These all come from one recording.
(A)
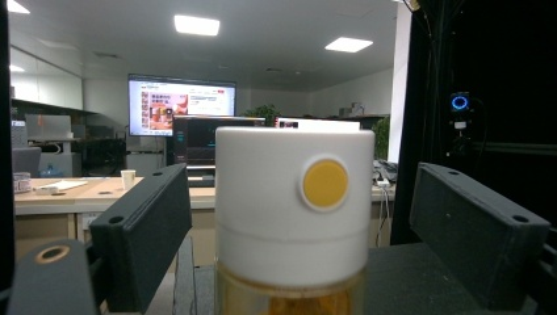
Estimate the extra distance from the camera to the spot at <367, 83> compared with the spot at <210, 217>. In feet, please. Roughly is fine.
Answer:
Around 14 feet.
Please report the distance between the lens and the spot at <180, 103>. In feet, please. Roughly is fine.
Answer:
Around 16 feet.
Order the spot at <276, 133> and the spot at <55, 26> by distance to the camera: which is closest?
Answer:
The spot at <276, 133>.
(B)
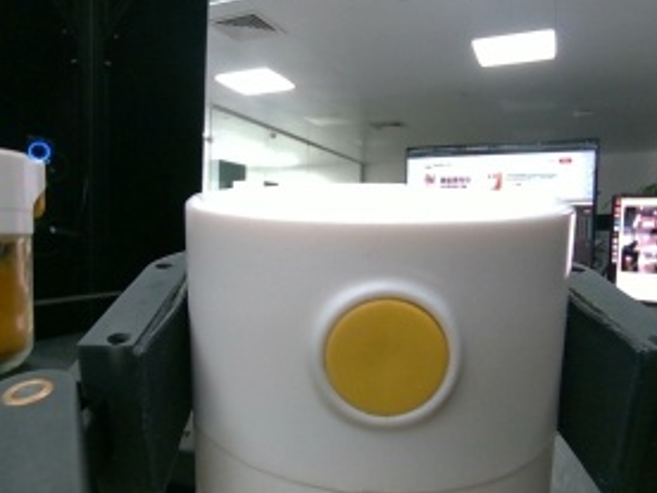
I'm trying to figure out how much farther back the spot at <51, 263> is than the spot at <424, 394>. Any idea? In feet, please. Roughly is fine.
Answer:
Around 4 feet.
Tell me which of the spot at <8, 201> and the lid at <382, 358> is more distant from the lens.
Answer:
The spot at <8, 201>.
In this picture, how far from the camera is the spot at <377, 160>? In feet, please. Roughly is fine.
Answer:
Around 20 feet.
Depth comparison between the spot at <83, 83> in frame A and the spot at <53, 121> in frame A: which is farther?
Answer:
The spot at <83, 83> in frame A.
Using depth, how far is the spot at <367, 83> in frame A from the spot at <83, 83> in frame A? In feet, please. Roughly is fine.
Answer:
Around 19 feet.
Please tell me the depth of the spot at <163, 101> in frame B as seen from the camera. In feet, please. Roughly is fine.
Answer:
Around 5 feet.
